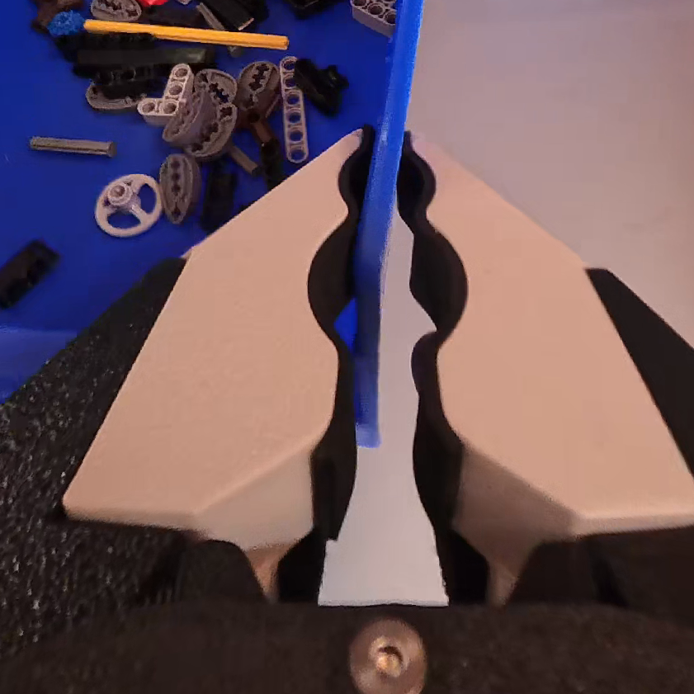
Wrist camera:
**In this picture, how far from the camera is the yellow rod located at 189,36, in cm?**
23.7

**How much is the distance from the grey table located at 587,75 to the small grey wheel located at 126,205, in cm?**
20.9

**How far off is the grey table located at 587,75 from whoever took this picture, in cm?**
28.2

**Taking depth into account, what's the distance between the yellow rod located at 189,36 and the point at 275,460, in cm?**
21.5

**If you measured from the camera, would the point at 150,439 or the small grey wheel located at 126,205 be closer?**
point at 150,439

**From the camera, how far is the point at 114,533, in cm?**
6.9

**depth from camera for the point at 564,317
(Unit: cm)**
8.6

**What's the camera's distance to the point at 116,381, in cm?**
8.2

